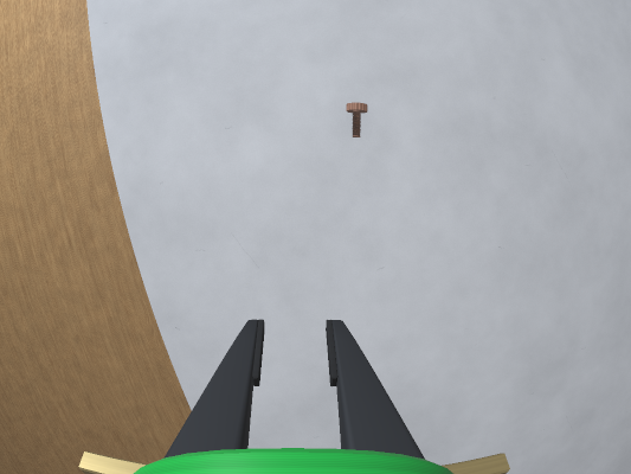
For this image, determine the depth of the point at (628, 303). [cm] Digits only. -> 27
So how far away from us is the bolt @ (356, 116) in this picture in cm? Digits only. -> 24
Taking depth into account, what's the distance between the bolt @ (356, 116) and the point at (55, 383) in cm? Digits only. -> 172
Which is further into the scene, the point at (619, 420) or the point at (55, 383)? -> point at (55, 383)
